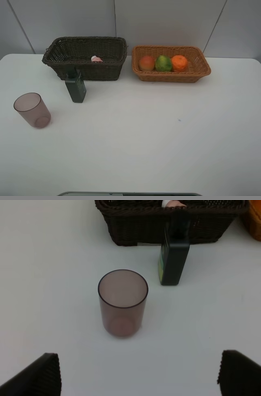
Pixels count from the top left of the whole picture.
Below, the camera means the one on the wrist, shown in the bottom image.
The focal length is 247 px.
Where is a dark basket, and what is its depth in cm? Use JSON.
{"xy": [134, 224], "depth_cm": 48.1}
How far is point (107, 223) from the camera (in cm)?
49.7
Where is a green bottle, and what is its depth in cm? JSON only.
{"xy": [174, 256], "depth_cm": 40.5}
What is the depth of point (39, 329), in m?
0.407
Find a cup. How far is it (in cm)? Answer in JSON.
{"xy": [123, 302], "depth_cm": 41.1}
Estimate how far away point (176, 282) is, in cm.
46.8
